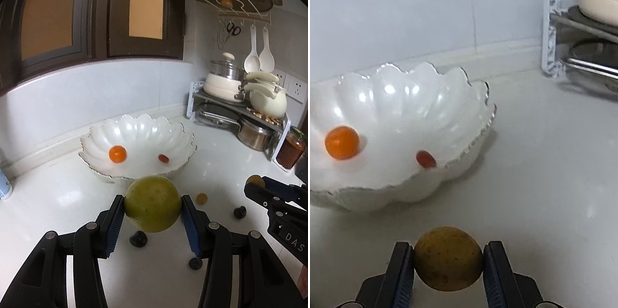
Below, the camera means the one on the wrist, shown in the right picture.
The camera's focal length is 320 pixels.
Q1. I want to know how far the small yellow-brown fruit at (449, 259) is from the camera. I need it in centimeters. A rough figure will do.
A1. roughly 11 cm

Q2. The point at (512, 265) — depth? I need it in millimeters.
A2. roughly 265 mm

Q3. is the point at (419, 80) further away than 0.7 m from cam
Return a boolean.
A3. false

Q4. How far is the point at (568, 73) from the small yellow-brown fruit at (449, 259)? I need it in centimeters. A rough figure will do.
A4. roughly 55 cm

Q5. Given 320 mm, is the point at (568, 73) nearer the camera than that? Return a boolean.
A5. false

